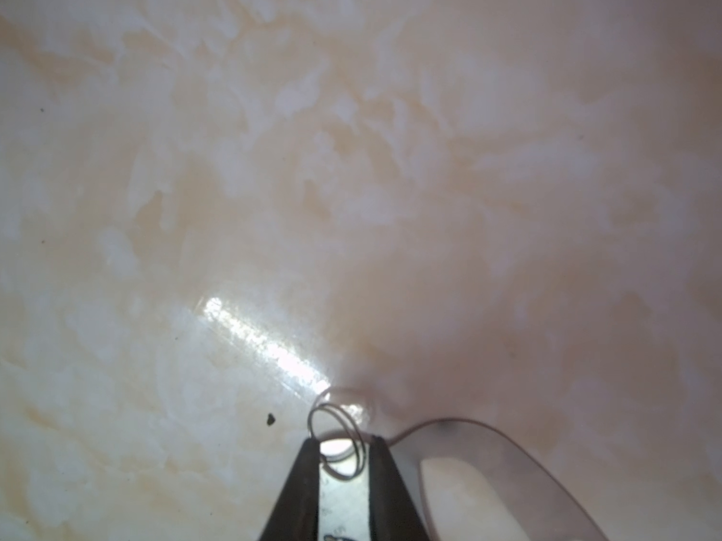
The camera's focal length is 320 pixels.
- what's the gap in depth from the surface at (x=265, y=50) to the surface at (x=53, y=375)
In m, please. Leave out the unit.
= 0.033
- what's the gap in depth from the surface at (x=427, y=199) to the surface at (x=160, y=358)
In m, please. Leave out the unit.
= 0.022
- What is the distance between the camera and the surface at (x=266, y=451), in m? Leave out the unit.
= 0.117
- From this vantage point, how far off is the surface at (x=86, y=187), in m? Leave out the unit.
= 0.104
- Quick one: depth of the surface at (x=313, y=339), in m? Leave out the unit.
= 0.106
